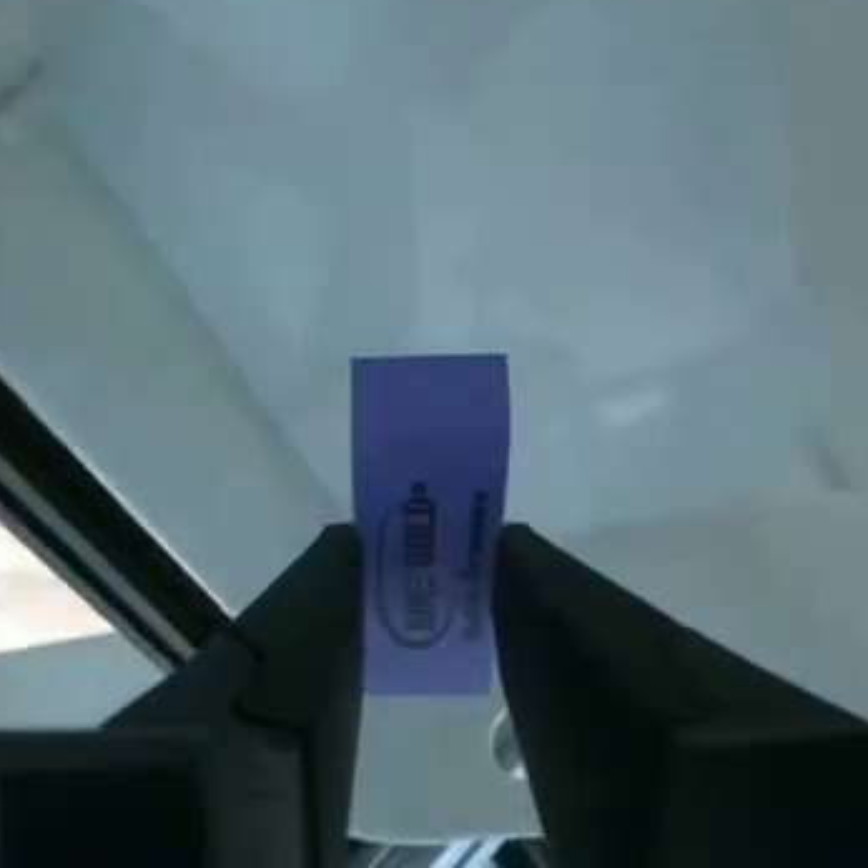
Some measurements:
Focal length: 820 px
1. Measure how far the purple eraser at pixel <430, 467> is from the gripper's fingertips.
approximately 1.8 cm
